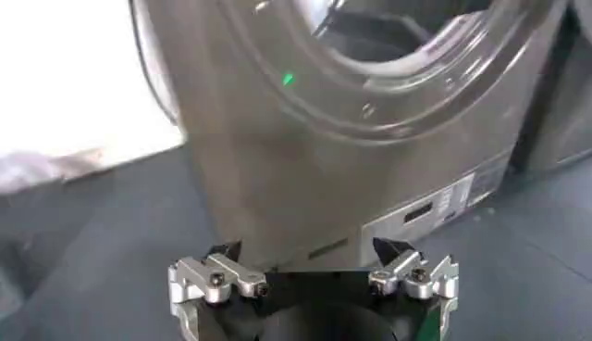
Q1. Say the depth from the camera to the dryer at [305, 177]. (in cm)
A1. It's 45.1 cm away.

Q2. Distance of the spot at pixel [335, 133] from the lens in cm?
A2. I'd say 44.2 cm.

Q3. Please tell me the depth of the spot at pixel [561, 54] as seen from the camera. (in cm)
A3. 63.1 cm.

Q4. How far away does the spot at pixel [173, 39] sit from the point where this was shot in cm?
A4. 28.6 cm or so.

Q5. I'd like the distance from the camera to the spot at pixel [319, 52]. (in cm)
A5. Close to 37.7 cm.

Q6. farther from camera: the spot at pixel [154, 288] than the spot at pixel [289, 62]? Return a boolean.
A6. True

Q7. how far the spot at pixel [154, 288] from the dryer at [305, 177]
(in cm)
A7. Around 45.0 cm.

